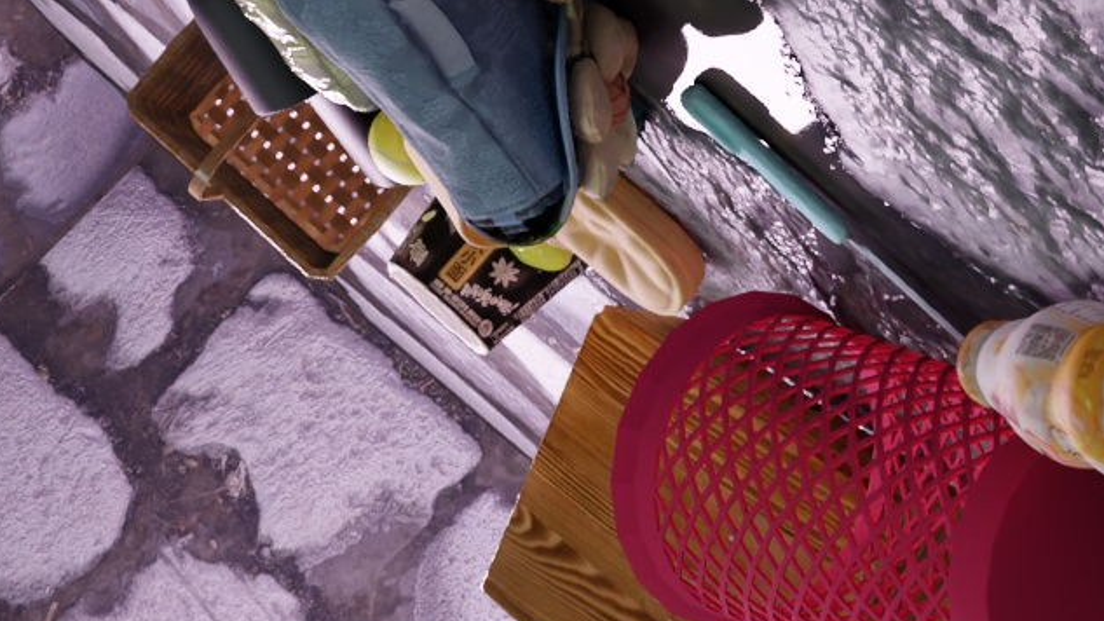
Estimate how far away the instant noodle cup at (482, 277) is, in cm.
122.7
